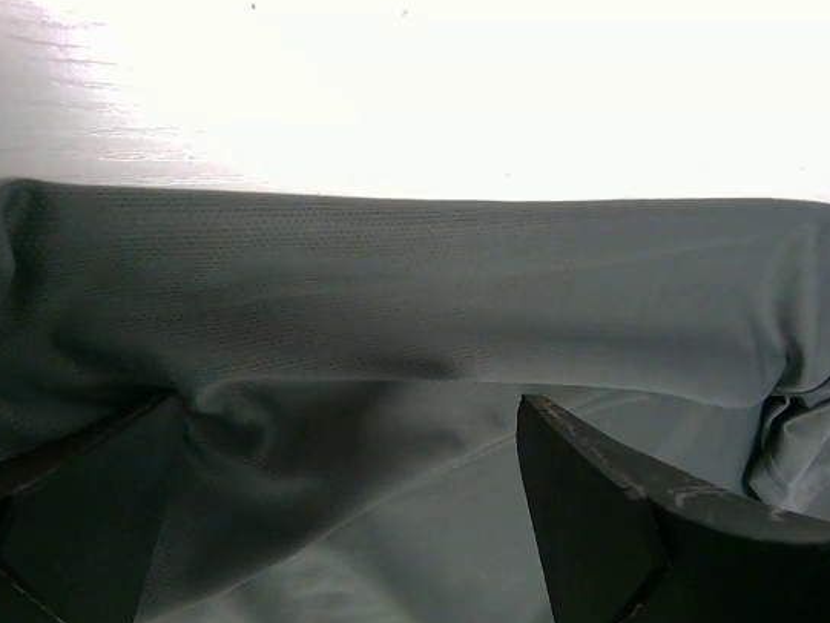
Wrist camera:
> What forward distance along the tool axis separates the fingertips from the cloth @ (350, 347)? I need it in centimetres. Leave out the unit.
2.3
